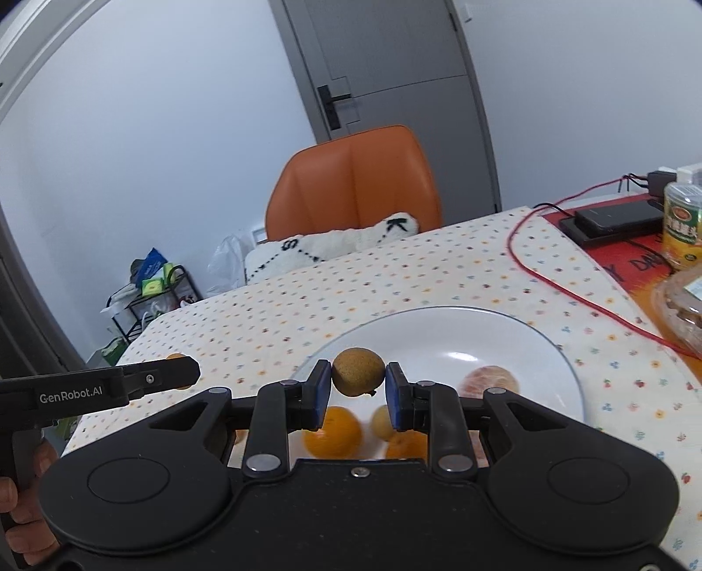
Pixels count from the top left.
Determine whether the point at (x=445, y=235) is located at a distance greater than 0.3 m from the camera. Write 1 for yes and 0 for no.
1
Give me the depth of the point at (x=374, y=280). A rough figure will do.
0.42 m
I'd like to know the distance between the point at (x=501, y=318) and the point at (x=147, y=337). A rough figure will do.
0.55 m
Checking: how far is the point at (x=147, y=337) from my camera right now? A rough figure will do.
0.49 m
